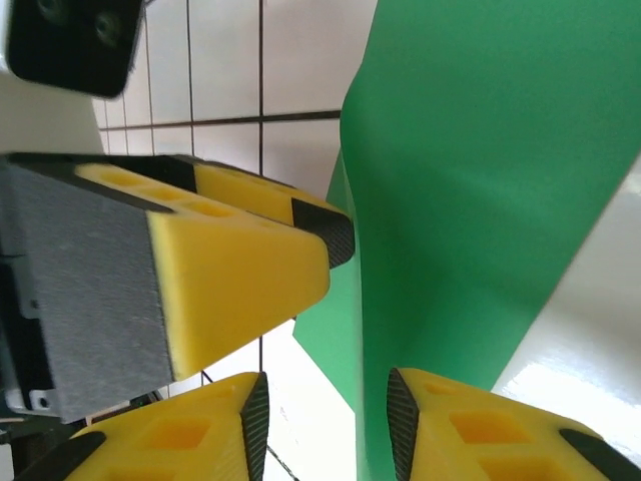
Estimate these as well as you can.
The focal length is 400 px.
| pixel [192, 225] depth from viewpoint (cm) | 8 |
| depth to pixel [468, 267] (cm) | 12 |
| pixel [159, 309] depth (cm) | 8 |
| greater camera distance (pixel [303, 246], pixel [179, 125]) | pixel [179, 125] |
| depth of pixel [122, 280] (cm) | 8 |
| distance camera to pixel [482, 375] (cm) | 12 |
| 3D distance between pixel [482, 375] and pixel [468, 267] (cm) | 3 |
